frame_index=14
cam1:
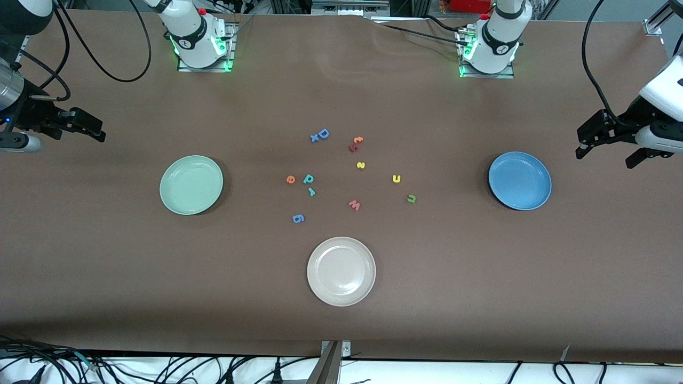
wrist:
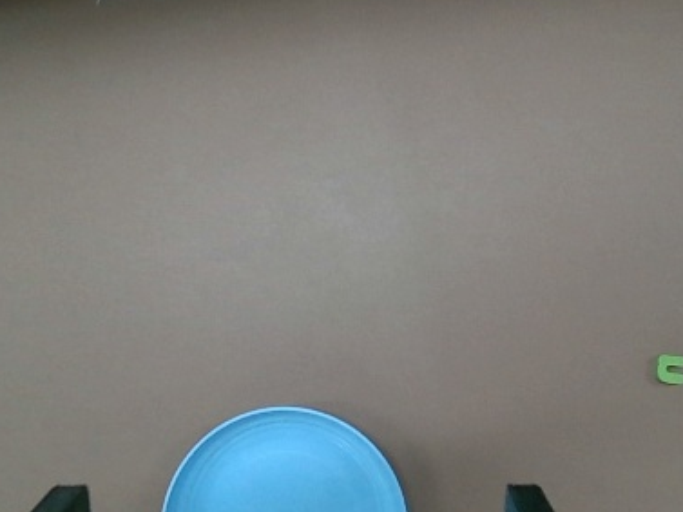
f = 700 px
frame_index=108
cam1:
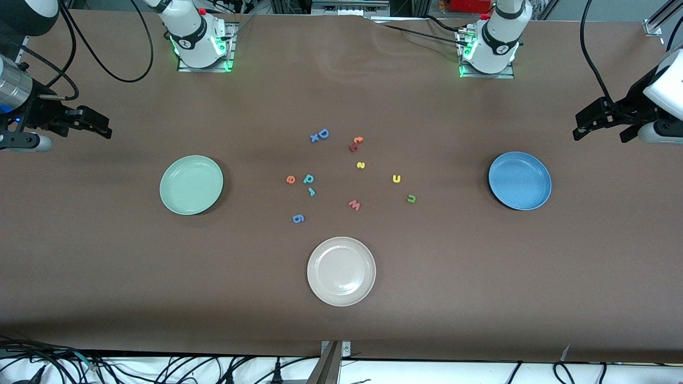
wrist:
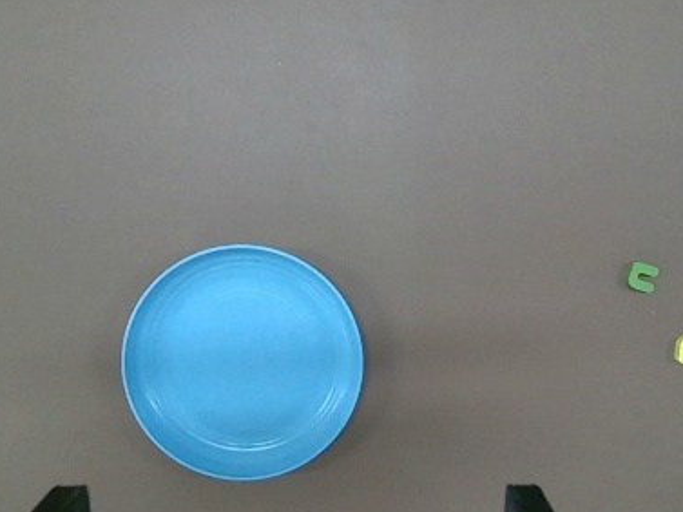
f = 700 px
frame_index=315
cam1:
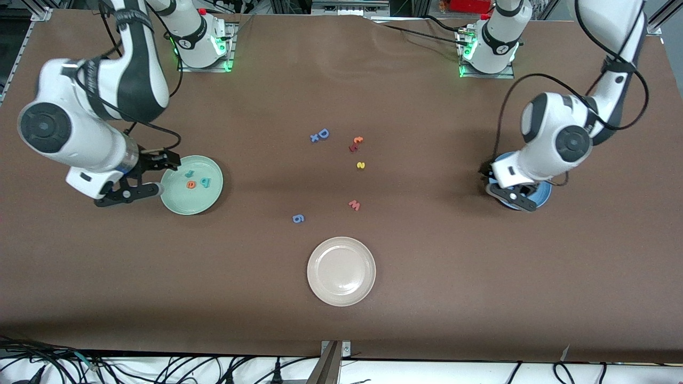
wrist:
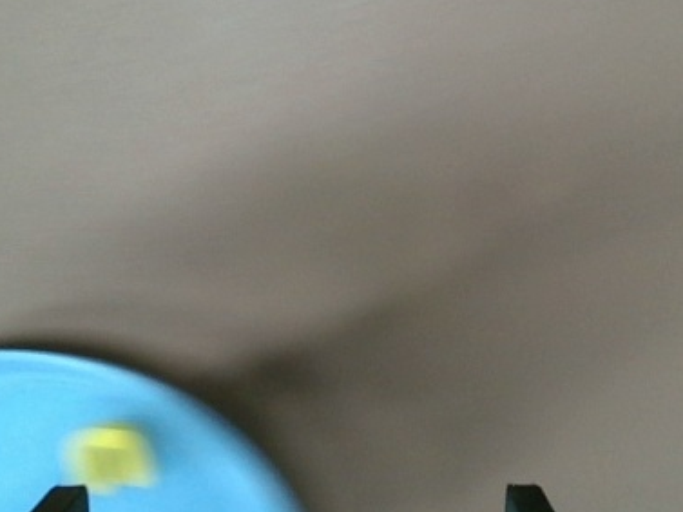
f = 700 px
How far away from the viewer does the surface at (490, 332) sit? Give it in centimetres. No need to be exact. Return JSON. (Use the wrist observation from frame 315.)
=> {"result_cm": 26}
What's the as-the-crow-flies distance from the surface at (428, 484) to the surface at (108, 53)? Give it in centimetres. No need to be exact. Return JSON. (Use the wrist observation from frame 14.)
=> {"result_cm": 47}
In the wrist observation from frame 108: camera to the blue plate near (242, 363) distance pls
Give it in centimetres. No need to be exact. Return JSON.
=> {"result_cm": 60}
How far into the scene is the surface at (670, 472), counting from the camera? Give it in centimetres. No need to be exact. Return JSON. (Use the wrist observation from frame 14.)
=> {"result_cm": 59}
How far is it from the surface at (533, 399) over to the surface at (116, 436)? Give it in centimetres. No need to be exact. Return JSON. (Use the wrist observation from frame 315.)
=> {"result_cm": 15}
